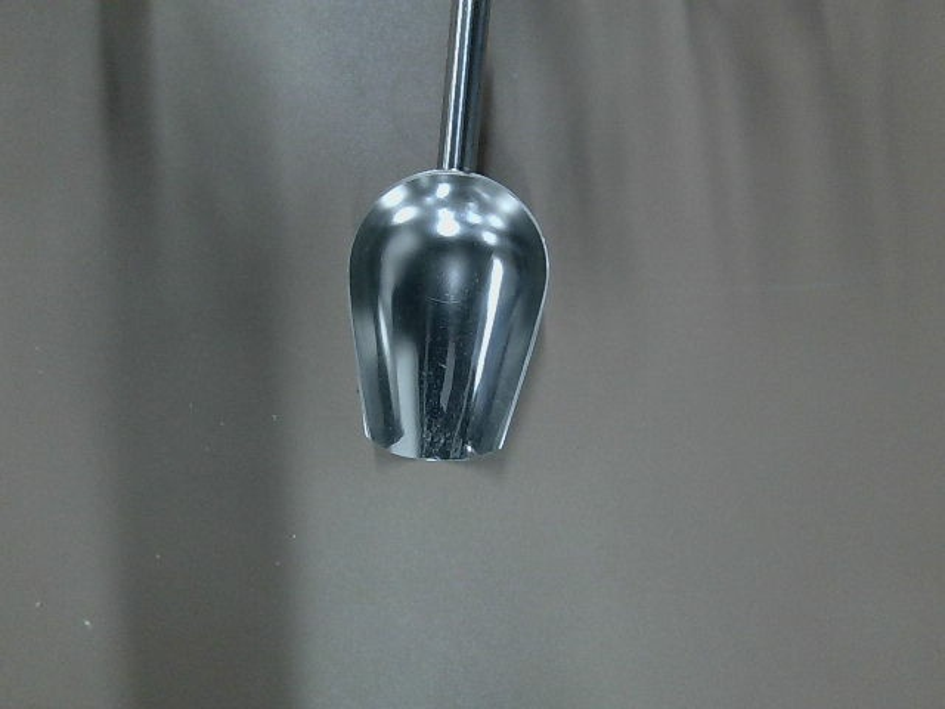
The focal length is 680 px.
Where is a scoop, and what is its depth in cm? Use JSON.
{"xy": [448, 251], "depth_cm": 32.6}
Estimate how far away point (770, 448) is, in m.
0.378
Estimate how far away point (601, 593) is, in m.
0.370
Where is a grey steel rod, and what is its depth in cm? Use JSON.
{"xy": [467, 126], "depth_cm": 32.5}
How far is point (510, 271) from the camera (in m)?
0.331
